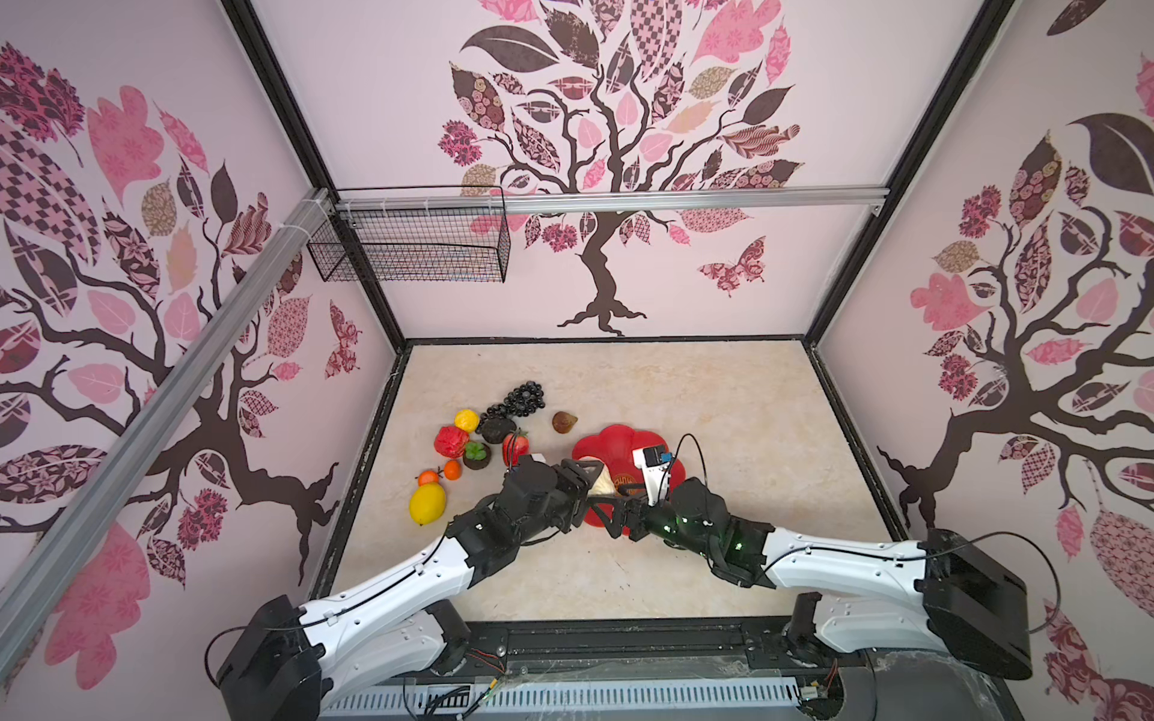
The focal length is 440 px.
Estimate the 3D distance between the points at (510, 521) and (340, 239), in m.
0.785
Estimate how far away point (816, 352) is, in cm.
127.4
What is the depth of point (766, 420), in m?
1.075
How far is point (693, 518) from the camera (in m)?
0.585
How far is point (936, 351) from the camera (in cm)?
84.7
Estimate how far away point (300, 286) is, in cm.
84.5
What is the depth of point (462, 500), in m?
0.939
